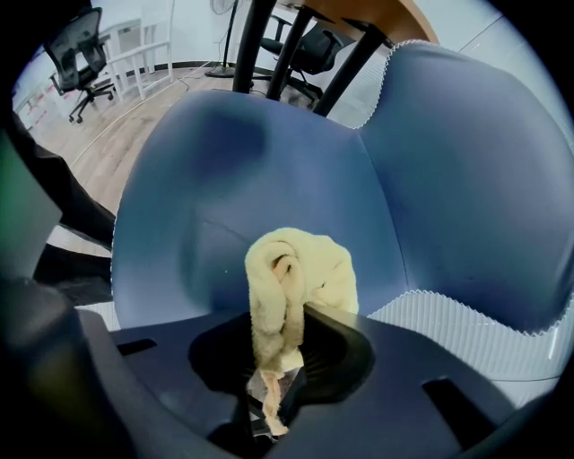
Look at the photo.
The cloth at (296,278) has a depth from the camera of 92 mm.
From where the picture was taken, the blue seat at (206,206) is about 126 mm away.
The point at (403,193) has a depth from the camera of 180 mm.
Between the point at (247,123) and the point at (291,119), the one that comes first in depth is the point at (247,123).
The scene depth at the point at (352,300) is 106 mm.
Depth comparison of the point at (358,274) and the point at (270,341): the farther is the point at (358,274).
The camera sees the point at (372,190) at a depth of 206 mm.
